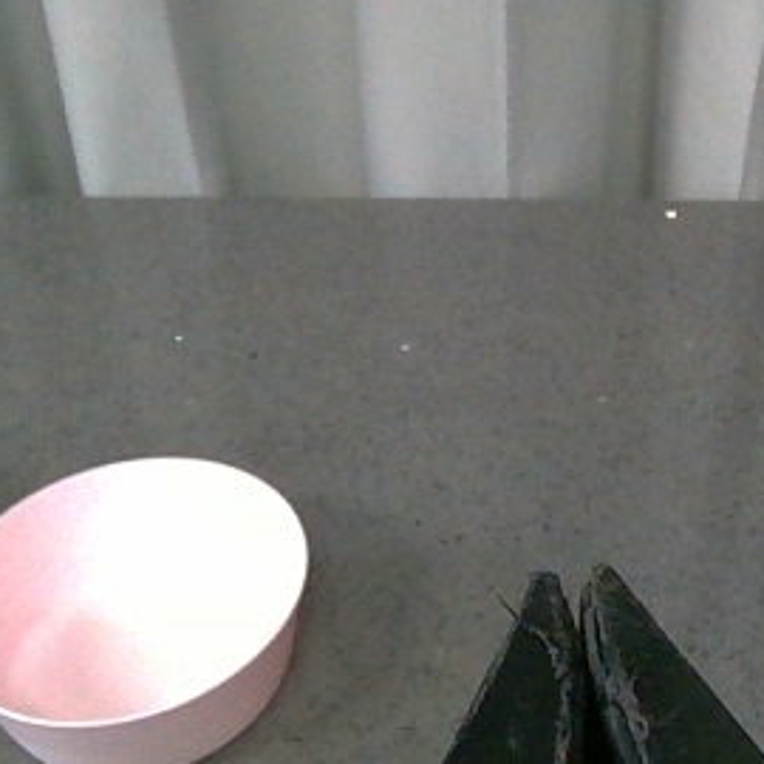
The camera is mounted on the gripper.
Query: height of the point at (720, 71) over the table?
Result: 93 mm.
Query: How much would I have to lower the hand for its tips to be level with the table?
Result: 237 mm.
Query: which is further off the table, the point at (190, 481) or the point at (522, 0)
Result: The point at (522, 0).
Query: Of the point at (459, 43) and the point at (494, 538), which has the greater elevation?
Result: The point at (459, 43).
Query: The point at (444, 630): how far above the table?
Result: 0 mm.
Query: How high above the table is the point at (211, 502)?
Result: 34 mm.
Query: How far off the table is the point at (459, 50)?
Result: 102 mm.
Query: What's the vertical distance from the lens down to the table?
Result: 310 mm.
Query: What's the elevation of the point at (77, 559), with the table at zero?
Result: 19 mm.
